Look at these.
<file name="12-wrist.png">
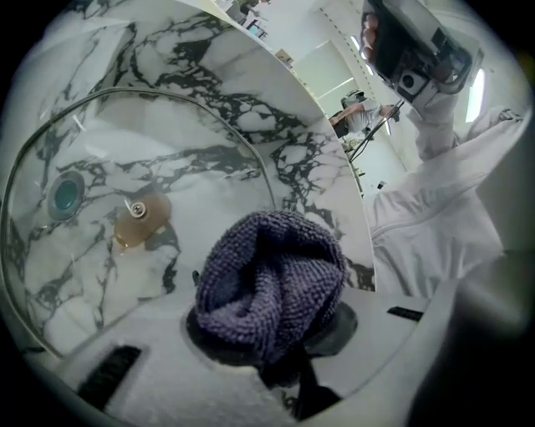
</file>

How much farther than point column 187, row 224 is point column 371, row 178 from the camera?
approx. 241.9 centimetres

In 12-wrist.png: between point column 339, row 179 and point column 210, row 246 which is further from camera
point column 210, row 246

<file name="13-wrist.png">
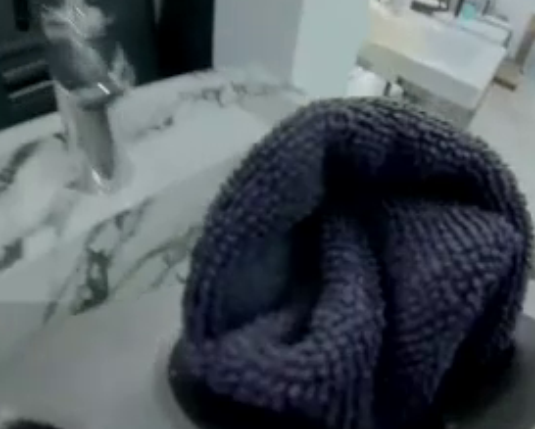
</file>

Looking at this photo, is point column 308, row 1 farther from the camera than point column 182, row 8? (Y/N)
N

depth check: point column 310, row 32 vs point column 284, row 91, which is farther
point column 310, row 32

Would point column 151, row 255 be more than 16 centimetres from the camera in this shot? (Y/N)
Y

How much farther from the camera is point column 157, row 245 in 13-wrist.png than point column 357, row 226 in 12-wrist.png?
21.7 centimetres

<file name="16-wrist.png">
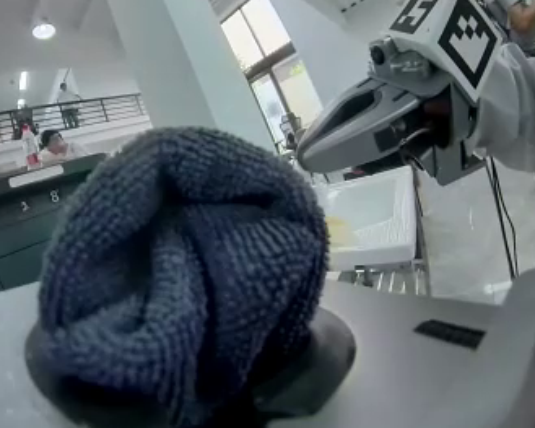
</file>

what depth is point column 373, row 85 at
approx. 21.2 centimetres

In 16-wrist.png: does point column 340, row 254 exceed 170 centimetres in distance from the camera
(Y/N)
N

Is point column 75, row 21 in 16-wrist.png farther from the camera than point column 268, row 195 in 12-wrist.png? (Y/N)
Y

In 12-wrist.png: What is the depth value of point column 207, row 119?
approx. 18.1 centimetres

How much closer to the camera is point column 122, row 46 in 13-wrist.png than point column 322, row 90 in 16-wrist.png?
441.4 centimetres

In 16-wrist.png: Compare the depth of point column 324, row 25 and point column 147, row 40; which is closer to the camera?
point column 147, row 40

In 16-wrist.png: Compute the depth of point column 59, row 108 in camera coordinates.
approx. 367.5 centimetres

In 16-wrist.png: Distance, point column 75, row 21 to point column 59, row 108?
approx. 202.2 centimetres

